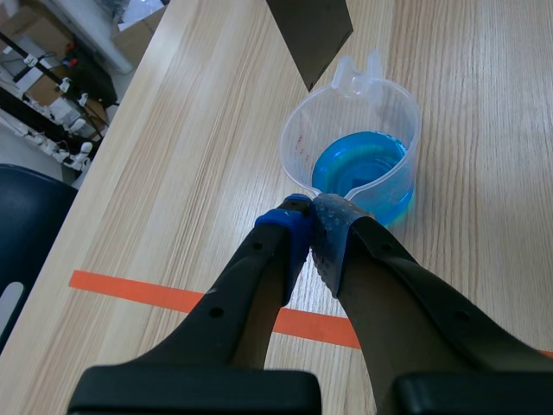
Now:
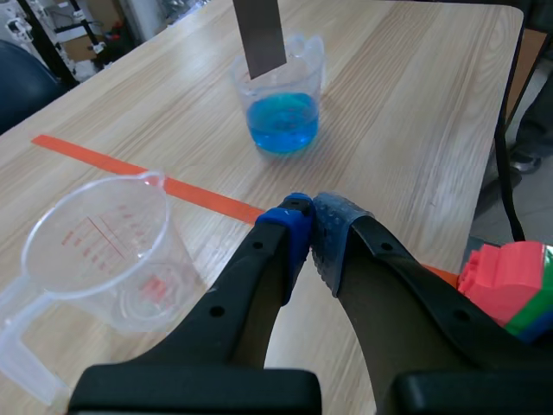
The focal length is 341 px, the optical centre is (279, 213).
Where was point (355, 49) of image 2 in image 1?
[389, 15]
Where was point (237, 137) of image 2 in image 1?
hidden
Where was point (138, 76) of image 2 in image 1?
[140, 149]
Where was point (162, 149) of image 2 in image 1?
[221, 257]
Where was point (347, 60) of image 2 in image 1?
[387, 36]
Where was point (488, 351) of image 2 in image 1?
on the gripper
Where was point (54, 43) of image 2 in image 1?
[20, 97]
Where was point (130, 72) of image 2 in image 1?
[129, 146]
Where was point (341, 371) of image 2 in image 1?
out of view
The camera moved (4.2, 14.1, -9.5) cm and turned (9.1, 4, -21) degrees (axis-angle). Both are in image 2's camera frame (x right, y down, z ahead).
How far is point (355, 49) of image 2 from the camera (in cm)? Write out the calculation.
In image 1: (389, 15)
Lens distortion: small
Without the rotation = (389, 15) rotated by (-9.1, -4, 21) degrees = (406, 127)
Shift in y = 127 - 49 = 78 px
Pixels from centre = 127 - 213 = -86 px
Depth = (focal length * move down - pixels from centre * move ahead) / shift = (341 * 14.1 - (-86) * (-9.5)) / 78 = (4808.1 - 817) / 78 = 3991.1 / 78 = 51.2 cm
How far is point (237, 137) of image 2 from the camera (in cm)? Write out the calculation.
In image 1: hidden, so can't triangulate
Estimated depth ≈ 40.0 cm
